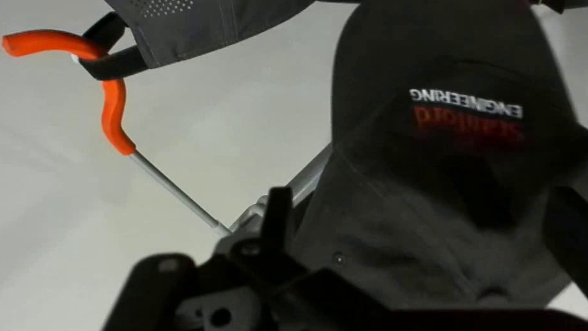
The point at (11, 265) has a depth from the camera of 28 inches.
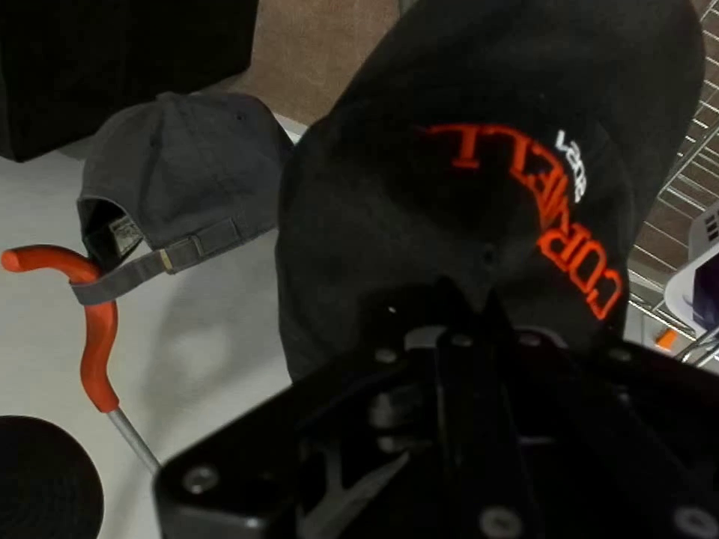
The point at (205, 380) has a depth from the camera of 32 inches.
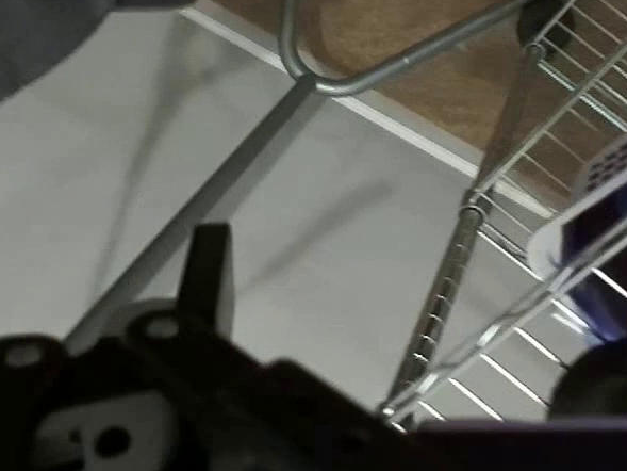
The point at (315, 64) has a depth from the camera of 60 inches.
